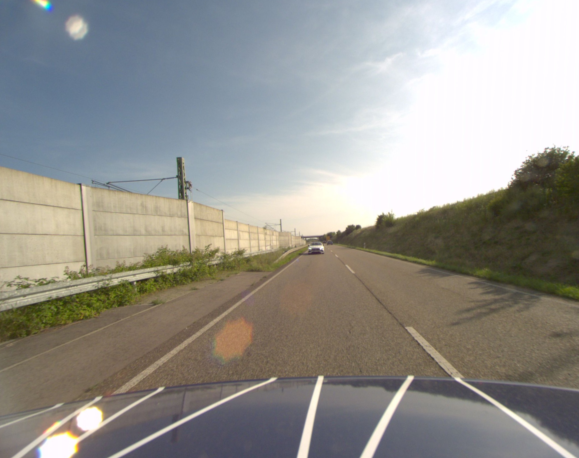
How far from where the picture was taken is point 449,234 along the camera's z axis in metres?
19.5

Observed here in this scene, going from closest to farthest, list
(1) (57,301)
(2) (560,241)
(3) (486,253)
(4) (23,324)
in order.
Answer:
1. (4) (23,324)
2. (1) (57,301)
3. (2) (560,241)
4. (3) (486,253)

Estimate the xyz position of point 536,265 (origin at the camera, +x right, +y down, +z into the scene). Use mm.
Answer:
(9510, 1377, 9037)

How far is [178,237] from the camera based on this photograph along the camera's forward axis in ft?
50.4

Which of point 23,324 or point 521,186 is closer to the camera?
point 23,324

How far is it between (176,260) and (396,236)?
30216mm

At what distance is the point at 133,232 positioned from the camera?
13.3 meters

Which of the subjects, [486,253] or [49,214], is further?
[486,253]

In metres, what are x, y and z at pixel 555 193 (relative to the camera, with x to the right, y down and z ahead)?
(13.62, -1.83, 12.09)

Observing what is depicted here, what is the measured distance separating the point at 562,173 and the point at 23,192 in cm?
2136

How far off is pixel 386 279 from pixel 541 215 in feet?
30.8

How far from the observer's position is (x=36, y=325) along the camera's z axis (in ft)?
18.5

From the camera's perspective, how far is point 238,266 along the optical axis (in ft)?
52.6

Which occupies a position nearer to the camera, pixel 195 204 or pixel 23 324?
pixel 23 324

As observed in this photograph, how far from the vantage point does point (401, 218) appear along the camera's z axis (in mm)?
42613

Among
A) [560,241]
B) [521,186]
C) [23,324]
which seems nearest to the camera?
[23,324]

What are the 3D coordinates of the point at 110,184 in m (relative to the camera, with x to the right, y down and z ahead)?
(-11.85, -2.93, 19.85)

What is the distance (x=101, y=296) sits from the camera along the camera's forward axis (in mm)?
7193

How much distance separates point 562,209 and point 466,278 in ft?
23.3

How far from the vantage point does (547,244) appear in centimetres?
961

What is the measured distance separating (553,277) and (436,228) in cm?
1691

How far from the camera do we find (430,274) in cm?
972

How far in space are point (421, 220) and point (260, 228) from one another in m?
23.5
